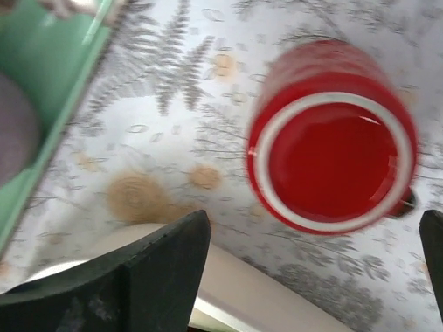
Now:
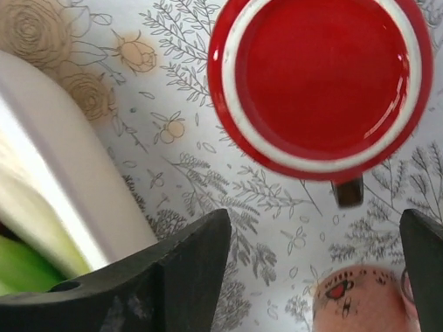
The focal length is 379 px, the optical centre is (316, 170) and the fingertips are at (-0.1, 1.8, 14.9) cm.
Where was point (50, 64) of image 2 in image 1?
[157, 213]
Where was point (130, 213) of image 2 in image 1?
[262, 284]
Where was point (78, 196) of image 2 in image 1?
[227, 304]
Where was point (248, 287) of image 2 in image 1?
[372, 288]
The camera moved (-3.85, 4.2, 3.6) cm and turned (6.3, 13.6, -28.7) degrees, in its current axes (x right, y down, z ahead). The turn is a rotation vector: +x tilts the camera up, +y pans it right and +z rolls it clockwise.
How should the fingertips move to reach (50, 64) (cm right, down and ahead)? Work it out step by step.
Match in image 1: (157, 213)
Lens distortion: small
Without the rotation = (157, 213) rotated by (-6.3, -13.6, 28.7) degrees = (26, 144)
Parallax in y = 144 - 64 = 80 px
Pixels from centre = 144 - 170 = -26 px
Depth = (focal length * move down - pixels from centre * move ahead) / parallax = (379 * 4.2 - (-26) * 3.6) / 80 = (1591.8 - (-93.6)) / 80 = 1685.4 / 80 = 21.1 cm
Right of the camera ~ -15.0 cm
Down from the camera ~ -6.0 cm
From the fingertips = (right, down, depth) - fingertips = (-15.0, -6.0, 21.1) - (-0.1, 1.8, 14.9) = (-14.9, -7.8, 6.2) cm
Would the fingertips close on that exact spot? no
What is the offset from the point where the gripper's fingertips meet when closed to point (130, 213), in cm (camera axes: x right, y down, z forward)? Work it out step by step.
Match in image 1: (262, 284)
Lens distortion: small
Without the rotation = (262, 284) rotated by (-6.3, -13.6, 28.7) degrees = (98, 272)
Parallax in y = 272 - 213 = 59 px
Pixels from centre = 272 - 170 = 102 px
Depth = (focal length * move down - pixels from centre * move ahead) / parallax = (379 * 4.2 - 102 * 3.6) / 59 = (1591.8 - 367.2) / 59 = 1224.6 / 59 = 20.8 cm
Right of the camera = (x - centre x) * depth / focal length = (130 - 316) * 20.8 / 379 = -10.2 cm
Down from the camera = (y - centre y) * depth / focal length = (213 - 170) * 20.8 / 379 = 2.4 cm
From the fingertips = (right, down, depth) - fingertips = (-10.2, 2.4, 20.8) - (-0.1, 1.8, 14.9) = (-10.1, 0.6, 5.9) cm
Would the fingertips close on that exact spot? no
